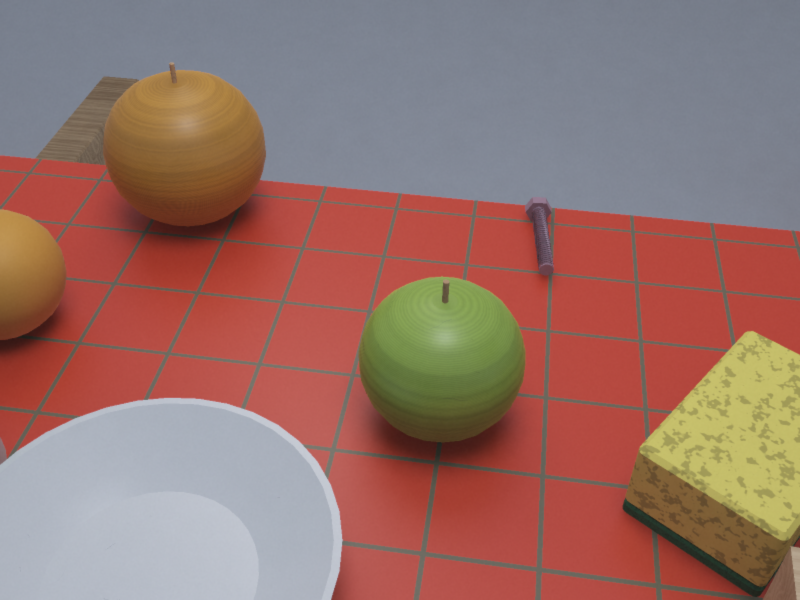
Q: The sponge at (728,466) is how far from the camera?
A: Around 12.8 in.
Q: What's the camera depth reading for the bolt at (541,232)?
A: I'd estimate 18.8 in.
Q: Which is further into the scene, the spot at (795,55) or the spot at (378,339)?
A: Farther: the spot at (795,55)
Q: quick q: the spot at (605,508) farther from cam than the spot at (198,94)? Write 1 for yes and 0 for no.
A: 0
